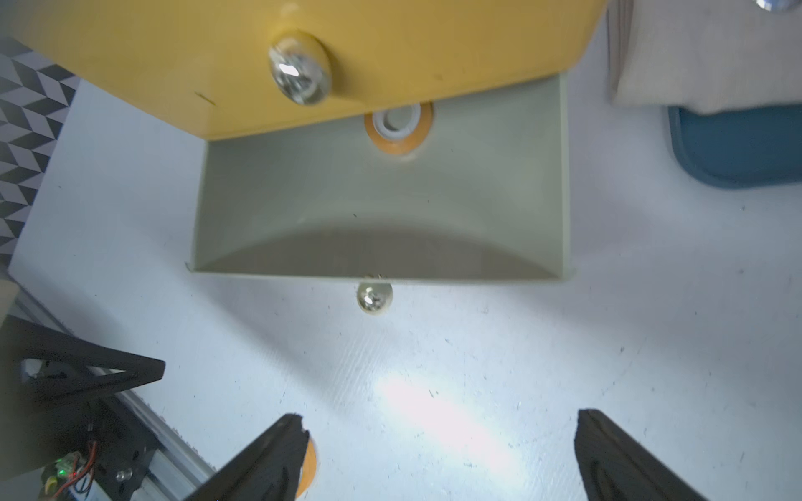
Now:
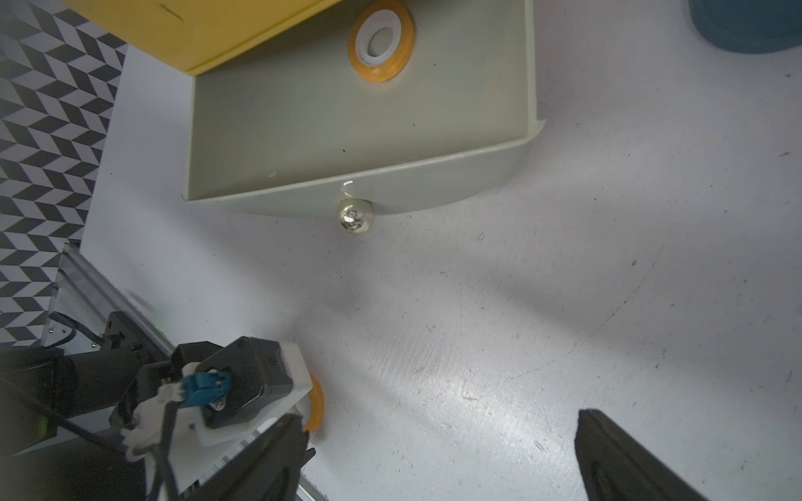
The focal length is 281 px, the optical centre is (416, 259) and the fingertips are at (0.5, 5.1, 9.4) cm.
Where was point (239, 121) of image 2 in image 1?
[251, 184]
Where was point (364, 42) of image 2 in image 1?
[381, 114]
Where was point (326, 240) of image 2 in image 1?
[325, 295]
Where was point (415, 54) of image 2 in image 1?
[432, 135]
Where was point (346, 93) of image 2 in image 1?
[359, 159]
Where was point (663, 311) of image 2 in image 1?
[645, 394]
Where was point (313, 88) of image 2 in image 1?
[326, 149]
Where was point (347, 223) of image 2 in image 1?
[366, 303]
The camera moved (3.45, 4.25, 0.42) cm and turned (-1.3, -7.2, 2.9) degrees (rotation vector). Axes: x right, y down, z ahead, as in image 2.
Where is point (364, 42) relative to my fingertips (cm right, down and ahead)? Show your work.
In image 1: (381, 114)
Lens distortion: small
With the camera's turn undone = (381, 114) rotated by (1.3, 7.2, -2.9) degrees = (409, 108)
Disparity in y = 108 − 42 = 66 px
Pixels from centre = 108 − 259 = -151 px
Depth = (focal length × move down − pixels from centre × move ahead) / disparity = (281 × 4.25 − (-151) × 0.42) / 66 = (1194.25 − (-63.42)) / 66 = 1257.67 / 66 = 19.1 cm
Right of the camera ≈ -3.5 cm
Down from the camera ≈ -13.8 cm
From the fingertips = (right, down, depth) − fingertips = (-3.5, -13.8, 19.1) − (0.5, 5.1, 9.4) = (-4.0, -18.9, 9.7) cm
If I closed now, would that point be between the fingertips? no
